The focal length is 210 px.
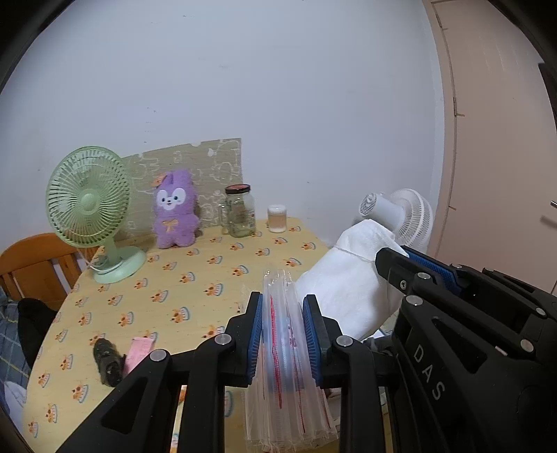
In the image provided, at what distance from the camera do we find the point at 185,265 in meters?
0.477

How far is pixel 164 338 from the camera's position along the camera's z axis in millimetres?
282

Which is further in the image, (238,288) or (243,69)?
(243,69)

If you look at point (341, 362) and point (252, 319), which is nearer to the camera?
point (341, 362)

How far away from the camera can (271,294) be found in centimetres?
11.9

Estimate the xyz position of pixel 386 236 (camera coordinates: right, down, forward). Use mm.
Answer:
(75, -5, 140)

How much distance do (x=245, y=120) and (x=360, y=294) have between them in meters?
0.627

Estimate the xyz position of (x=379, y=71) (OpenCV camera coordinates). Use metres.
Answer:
(0.411, -0.717, 0.603)

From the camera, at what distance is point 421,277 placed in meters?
0.086

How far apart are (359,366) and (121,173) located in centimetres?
50.0

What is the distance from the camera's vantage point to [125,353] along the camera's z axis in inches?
9.48

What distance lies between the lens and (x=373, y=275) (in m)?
0.138

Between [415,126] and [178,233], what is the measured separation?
1089 millimetres

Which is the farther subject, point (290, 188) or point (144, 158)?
point (290, 188)

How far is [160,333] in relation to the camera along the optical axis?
0.950 feet

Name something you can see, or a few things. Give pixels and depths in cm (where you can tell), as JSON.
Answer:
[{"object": "purple plush toy", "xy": [174, 209], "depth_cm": 53.0}, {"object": "yellow tablecloth", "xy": [167, 289], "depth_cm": 39.4}, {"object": "green desk fan", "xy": [91, 209]}, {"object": "glass jar", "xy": [240, 213]}, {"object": "small cup", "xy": [277, 218], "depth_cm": 61.7}, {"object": "white cloth", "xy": [348, 289], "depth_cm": 14.2}]

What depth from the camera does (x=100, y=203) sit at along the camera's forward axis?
314mm

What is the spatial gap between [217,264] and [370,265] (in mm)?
401
